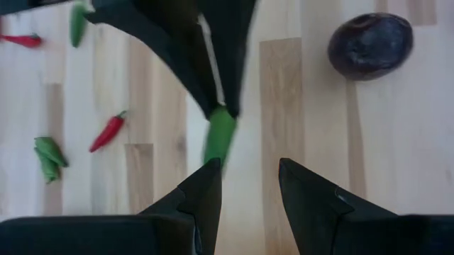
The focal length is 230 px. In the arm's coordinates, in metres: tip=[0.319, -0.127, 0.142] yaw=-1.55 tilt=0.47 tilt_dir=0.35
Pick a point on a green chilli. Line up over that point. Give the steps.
Green chilli: pixel (78, 22)
Going straight down, the gripper lands at: (260, 159)
Error right in the image ≈ -0.233 m
Error up in the image ≈ 0.179 m
Image right, in the arm's axes = (cos(yaw), sin(yaw)) = (cos(-1.55), sin(-1.55)) = (0.021, -1.000)
Image up, in the arm's axes = (-sin(yaw), cos(yaw)) = (1.000, 0.021)
Move = error right × image right + error up × image up = -0.233 × (0.021, -1.000) + 0.179 × (1.000, 0.021) = (0.174, 0.237) m
Target = tip + move = (0.319, -0.127) + (0.174, 0.237) = (0.493, 0.110) m
Distance to move = √(0.174² + 0.237²) = 0.294 m
Already lined up (within 0.02 m)? 0.294 ≥ 0.02, so no
